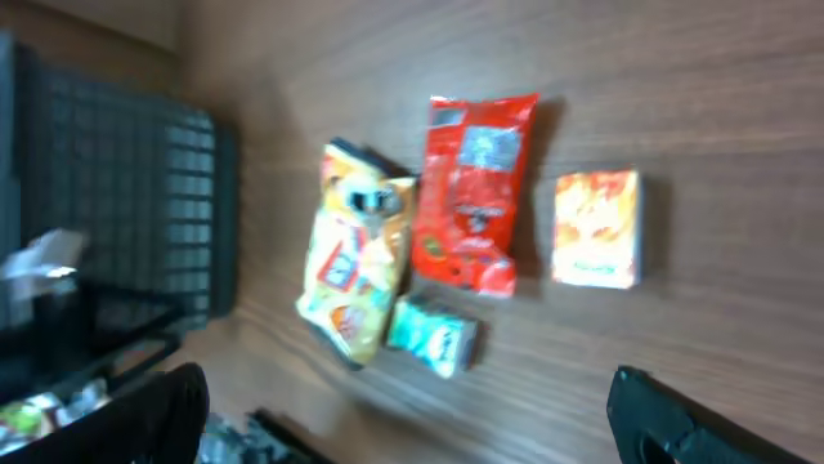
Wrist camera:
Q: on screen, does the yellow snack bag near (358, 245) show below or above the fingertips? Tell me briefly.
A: In the shot, the yellow snack bag near (358, 245) is above the fingertips.
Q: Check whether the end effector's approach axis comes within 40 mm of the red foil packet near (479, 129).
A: No.
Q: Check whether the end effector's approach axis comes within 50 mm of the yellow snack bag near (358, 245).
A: No.
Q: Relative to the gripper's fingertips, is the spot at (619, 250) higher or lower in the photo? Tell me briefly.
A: The spot at (619, 250) is higher in the photo.
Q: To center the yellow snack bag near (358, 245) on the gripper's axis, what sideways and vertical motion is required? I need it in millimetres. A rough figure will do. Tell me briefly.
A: The gripper should go 54 mm left and 124 mm down.
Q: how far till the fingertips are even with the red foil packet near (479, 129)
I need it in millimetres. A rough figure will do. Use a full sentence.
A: For the fingertips to be even with the red foil packet near (479, 129), the arm must advance 253 mm.
